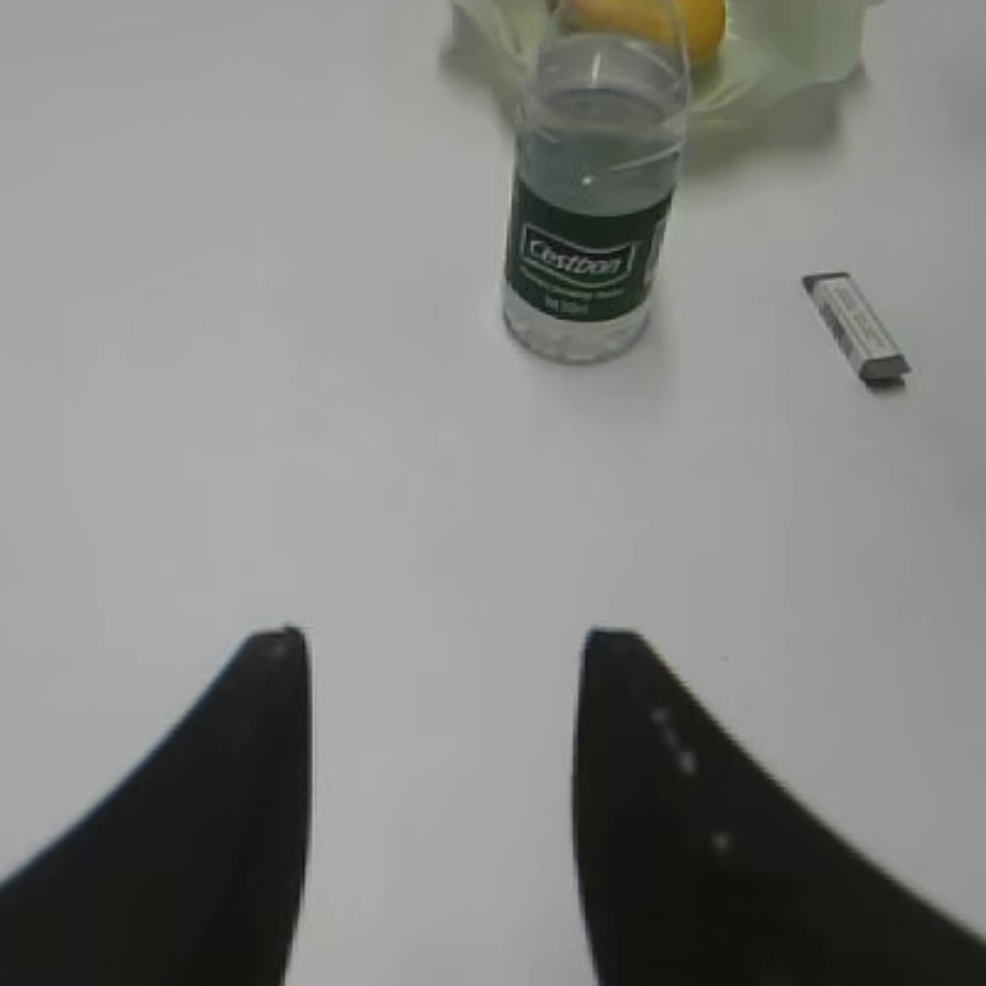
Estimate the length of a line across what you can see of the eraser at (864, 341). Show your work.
Actual size ≈ 5.8 cm
Edges: (819, 273), (895, 387)
Size in the image = √((895 − 819)² + (387 − 273)²) = 137 px
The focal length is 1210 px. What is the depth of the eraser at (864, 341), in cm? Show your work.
Depth = focal length × actual size / size in the image = 1210 × 5.8 / 137 = 51.2 cm
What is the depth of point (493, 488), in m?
0.435
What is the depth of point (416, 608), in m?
0.400
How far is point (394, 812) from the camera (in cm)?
35.4
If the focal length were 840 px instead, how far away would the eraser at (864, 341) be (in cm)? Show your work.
Depth = focal length × actual size / size in the image = 840 × 5.8 / 137 = 35.6 cm
